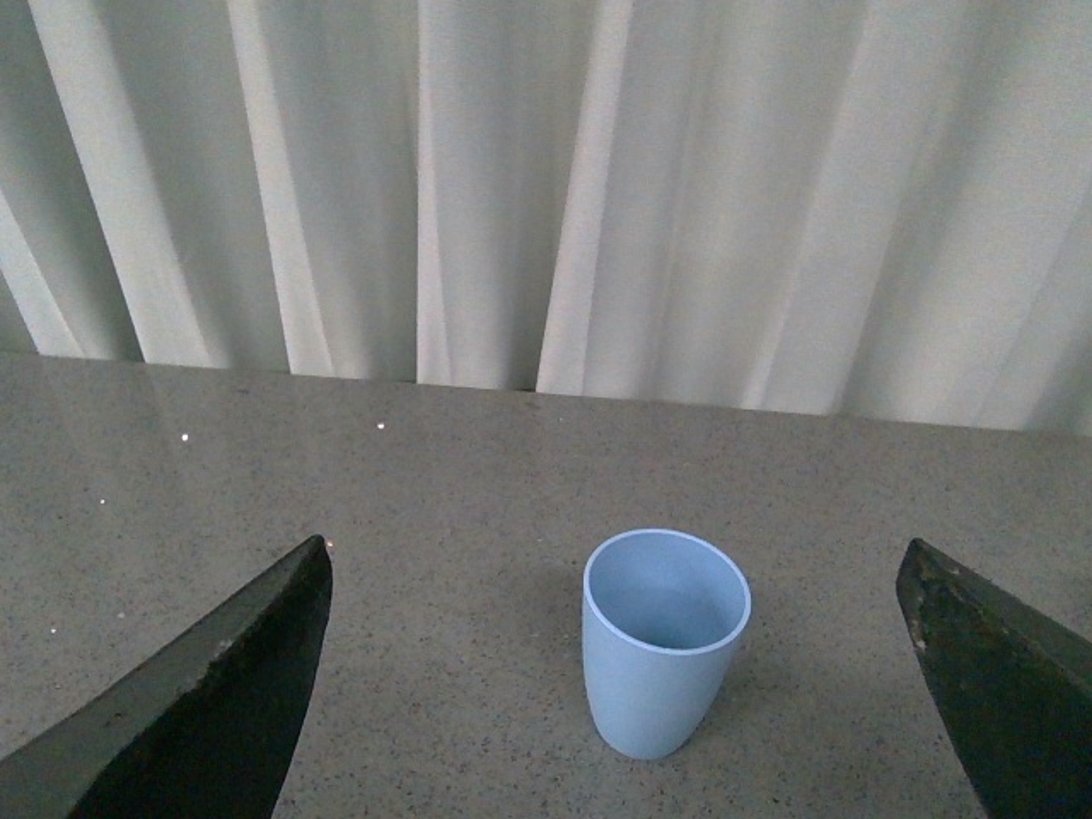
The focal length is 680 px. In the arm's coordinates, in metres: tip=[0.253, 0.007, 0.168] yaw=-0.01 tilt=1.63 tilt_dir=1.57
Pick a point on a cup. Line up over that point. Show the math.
Cup: pixel (666, 596)
Where the gripper would land: below the picture
Error right in the picture: about 0.061 m
Error up in the picture: about 0.207 m
Picture right, in the arm's axes = (cos(yaw), sin(yaw)) = (cos(-0.01), sin(-0.01)) = (1.000, -0.010)
Picture up, in the arm's axes = (-sin(yaw), cos(yaw)) = (0.010, 1.000)
Move = error right * picture right + error up * picture up = 0.061 * (1.000, -0.010) + 0.207 * (0.010, 1.000) = (0.063, 0.206) m
Target = tip + move = (0.253, 0.007) + (0.063, 0.206) = (0.316, 0.213) m
Distance to move = sqrt(0.063^2 + 0.206^2) = 0.215 m
Lined up to begin with (within 0.02 m)? 0.215 >= 0.02, so no
